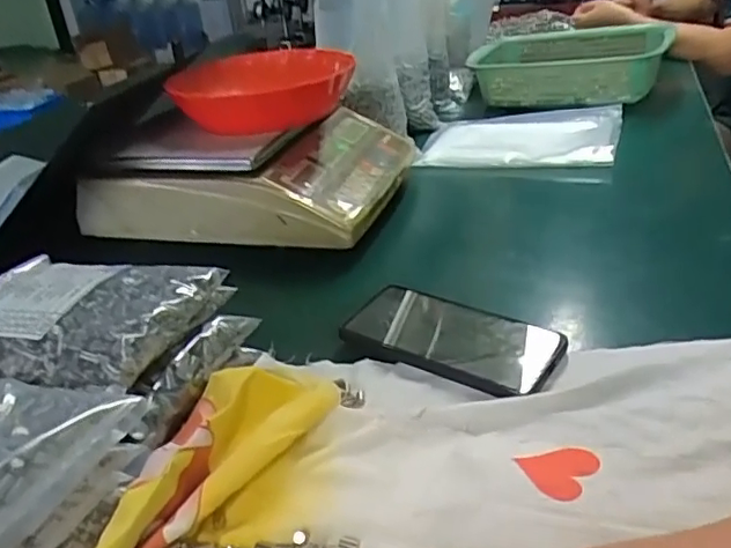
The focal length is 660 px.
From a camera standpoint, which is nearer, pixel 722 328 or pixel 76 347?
pixel 76 347

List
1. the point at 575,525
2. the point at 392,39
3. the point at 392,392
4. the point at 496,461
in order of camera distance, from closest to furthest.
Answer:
the point at 575,525, the point at 496,461, the point at 392,392, the point at 392,39

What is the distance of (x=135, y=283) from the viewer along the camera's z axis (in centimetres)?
45.0

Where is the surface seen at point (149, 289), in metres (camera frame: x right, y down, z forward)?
(-0.145, 0.011, 0.447)

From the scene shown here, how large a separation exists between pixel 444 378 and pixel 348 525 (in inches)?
5.51

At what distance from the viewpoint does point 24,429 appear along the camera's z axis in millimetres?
327

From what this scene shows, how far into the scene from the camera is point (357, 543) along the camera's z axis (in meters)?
0.361

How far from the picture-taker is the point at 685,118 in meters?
1.019

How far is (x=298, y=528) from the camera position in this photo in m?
0.371

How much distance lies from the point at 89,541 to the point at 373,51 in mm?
748

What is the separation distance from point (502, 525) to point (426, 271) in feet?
1.114

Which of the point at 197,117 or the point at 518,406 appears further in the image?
the point at 197,117

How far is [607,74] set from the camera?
966 millimetres

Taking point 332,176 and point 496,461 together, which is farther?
point 332,176

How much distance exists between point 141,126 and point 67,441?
516mm

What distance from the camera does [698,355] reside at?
0.466 meters

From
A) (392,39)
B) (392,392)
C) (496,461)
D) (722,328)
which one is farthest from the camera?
(392,39)

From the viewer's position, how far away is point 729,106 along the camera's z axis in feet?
4.138

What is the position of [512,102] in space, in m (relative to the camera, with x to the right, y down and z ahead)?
(0.231, -0.268, 1.039)

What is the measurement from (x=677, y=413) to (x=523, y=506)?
0.128 m

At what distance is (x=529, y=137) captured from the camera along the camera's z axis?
893mm

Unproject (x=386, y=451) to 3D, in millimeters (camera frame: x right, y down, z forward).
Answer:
(13, 110, 414)

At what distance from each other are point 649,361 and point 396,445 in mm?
190
